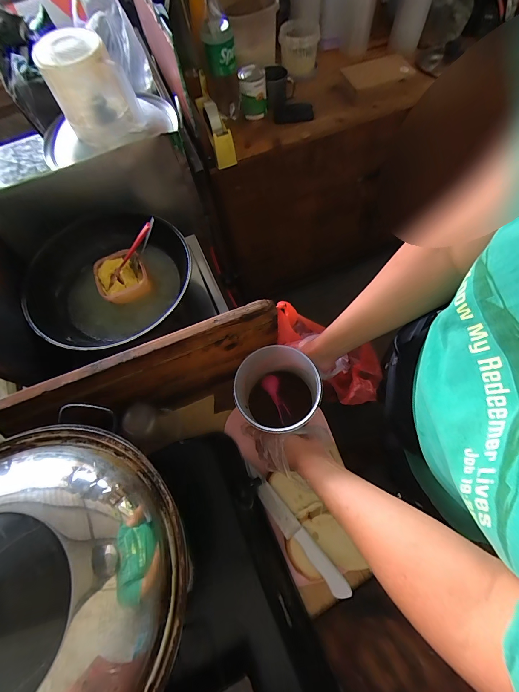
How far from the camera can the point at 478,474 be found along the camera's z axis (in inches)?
9.90

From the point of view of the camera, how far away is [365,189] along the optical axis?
1.127 metres

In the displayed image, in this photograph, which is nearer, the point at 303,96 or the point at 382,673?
the point at 382,673

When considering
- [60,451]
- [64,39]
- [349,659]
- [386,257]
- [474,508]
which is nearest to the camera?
[474,508]

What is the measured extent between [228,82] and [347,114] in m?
0.345

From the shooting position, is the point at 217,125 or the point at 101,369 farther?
the point at 217,125

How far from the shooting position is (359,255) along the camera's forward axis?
4.560 feet

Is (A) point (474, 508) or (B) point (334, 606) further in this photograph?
(B) point (334, 606)

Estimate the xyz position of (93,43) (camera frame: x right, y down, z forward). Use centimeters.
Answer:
(-32.5, -59.3, 59.0)

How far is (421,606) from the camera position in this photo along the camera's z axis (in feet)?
0.853

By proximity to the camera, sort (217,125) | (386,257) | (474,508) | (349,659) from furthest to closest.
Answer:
1. (386,257)
2. (217,125)
3. (349,659)
4. (474,508)

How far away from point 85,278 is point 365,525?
706 millimetres

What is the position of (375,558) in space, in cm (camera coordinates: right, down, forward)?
(12.0, 22.0, 31.3)

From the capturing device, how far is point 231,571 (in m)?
0.525

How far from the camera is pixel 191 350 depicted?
0.467 metres

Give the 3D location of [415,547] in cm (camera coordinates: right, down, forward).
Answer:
(15.0, 19.4, 28.9)

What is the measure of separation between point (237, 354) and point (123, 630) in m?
0.390

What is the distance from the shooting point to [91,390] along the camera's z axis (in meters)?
0.457

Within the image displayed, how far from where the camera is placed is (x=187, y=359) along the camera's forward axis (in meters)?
0.492

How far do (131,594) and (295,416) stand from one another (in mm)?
314

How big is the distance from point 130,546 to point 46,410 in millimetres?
239

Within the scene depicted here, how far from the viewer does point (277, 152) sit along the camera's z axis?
0.861 m

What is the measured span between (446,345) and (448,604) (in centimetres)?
23.2
